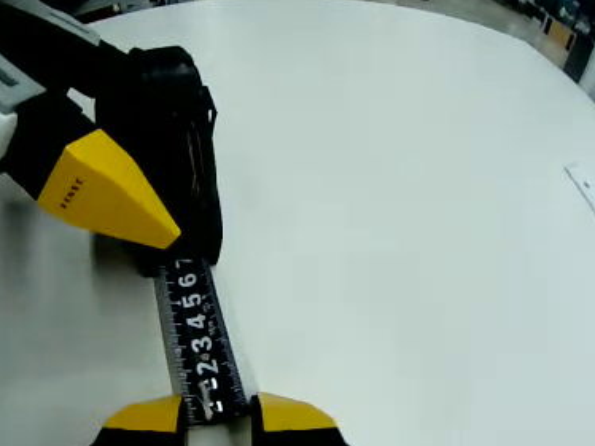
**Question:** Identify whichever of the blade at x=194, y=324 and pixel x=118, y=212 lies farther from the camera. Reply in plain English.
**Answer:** Looks like the blade at x=194, y=324.

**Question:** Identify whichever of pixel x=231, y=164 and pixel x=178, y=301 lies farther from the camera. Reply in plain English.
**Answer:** Looks like pixel x=231, y=164.

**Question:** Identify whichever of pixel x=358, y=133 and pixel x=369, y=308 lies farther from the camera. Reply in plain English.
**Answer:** Looks like pixel x=358, y=133.

